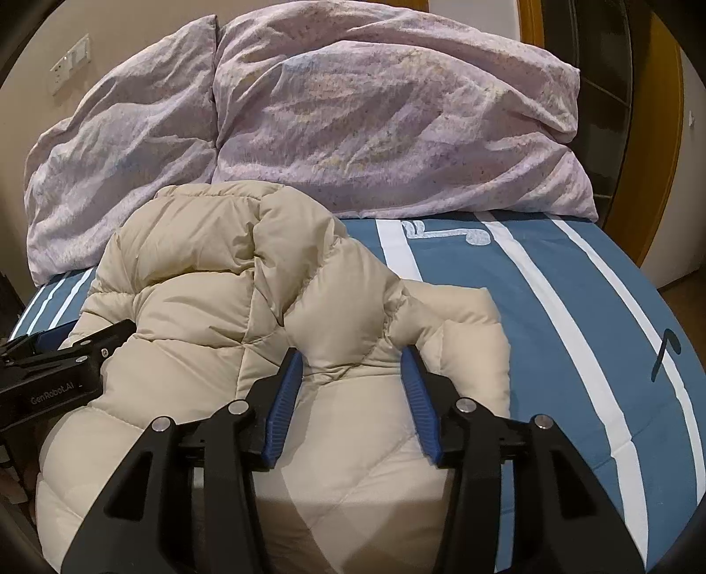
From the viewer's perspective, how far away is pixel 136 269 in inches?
4.86

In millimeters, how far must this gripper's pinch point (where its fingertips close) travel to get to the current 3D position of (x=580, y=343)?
180

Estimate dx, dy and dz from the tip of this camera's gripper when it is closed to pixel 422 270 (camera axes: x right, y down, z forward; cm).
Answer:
(6.3, -5.0, 10.7)

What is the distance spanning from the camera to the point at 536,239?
267 mm

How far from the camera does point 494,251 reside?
0.252 m

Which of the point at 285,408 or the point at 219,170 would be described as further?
the point at 219,170

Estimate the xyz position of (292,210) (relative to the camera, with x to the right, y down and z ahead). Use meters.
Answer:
(-0.026, -0.033, 0.116)

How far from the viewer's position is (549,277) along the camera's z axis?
8.40 inches

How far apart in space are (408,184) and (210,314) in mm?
251

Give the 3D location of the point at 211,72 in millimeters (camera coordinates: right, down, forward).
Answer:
(-210, -320, 272)

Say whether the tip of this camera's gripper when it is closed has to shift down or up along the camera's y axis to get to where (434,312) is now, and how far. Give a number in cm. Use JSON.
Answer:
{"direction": "up", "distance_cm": 2.4}

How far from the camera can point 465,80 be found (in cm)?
21.3

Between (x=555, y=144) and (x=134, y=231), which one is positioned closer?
(x=134, y=231)

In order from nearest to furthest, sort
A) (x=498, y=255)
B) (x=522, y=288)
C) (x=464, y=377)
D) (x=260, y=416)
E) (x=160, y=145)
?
(x=260, y=416) < (x=464, y=377) < (x=522, y=288) < (x=498, y=255) < (x=160, y=145)

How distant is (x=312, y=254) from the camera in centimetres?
11.3

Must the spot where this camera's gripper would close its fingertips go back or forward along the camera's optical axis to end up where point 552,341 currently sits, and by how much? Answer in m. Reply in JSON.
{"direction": "forward", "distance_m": 0.029}

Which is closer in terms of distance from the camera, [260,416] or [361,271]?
[260,416]

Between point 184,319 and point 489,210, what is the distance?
0.355 metres

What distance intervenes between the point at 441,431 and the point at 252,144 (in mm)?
346

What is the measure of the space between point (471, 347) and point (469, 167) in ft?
0.787

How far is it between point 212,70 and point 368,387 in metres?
0.456

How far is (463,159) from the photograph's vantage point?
25.5 centimetres

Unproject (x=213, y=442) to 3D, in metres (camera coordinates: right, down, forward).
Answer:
(-0.036, 0.041, 0.056)

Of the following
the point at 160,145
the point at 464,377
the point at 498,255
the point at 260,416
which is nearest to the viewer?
the point at 260,416

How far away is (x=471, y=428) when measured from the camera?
0.199 ft

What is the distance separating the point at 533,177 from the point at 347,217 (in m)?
0.245

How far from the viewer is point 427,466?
2.53 inches
